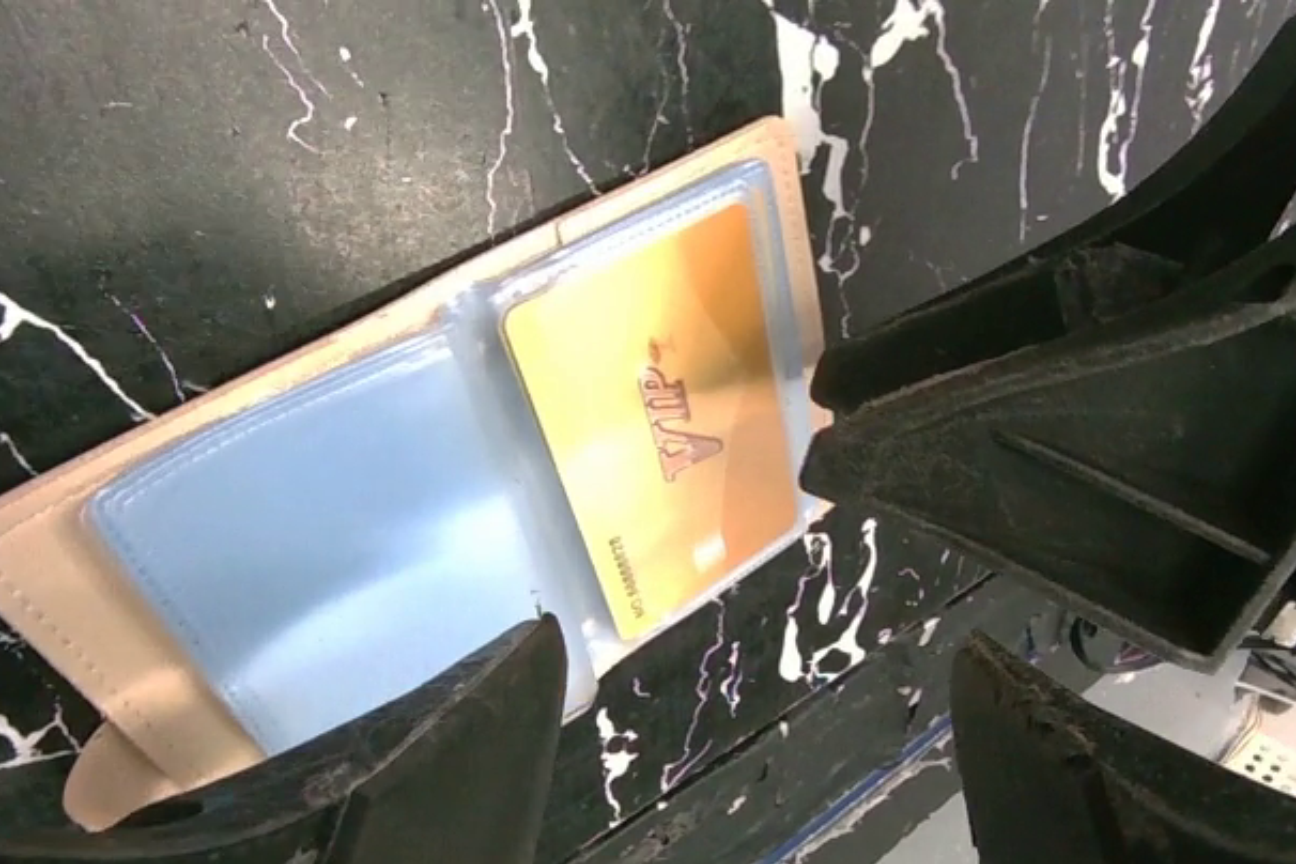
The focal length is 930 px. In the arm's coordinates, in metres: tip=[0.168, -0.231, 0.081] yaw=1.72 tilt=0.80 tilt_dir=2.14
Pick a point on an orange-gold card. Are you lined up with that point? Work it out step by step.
Orange-gold card: pixel (638, 336)
Where the gripper would land if lowered straight down: (564, 504)
Error right in the image ≈ 0.020 m
Error up in the image ≈ 0.030 m
Image right, in the arm's axes = (cos(yaw), sin(yaw)) = (cos(1.72), sin(1.72)) = (-0.149, 0.989)
Image up, in the arm's axes = (-sin(yaw), cos(yaw)) = (-0.989, -0.149)
Move = error right * image right + error up * image up = 0.020 * (-0.149, 0.989) + 0.030 * (-0.989, -0.149) = (-0.033, 0.015) m
Goal = tip + move = (0.168, -0.231) + (-0.033, 0.015) = (0.135, -0.216) m
Distance to move = sqrt((-0.033)^2 + 0.015^2) = 0.036 m
Lined up (within 0.02 m)? 0.036 >= 0.02, so no
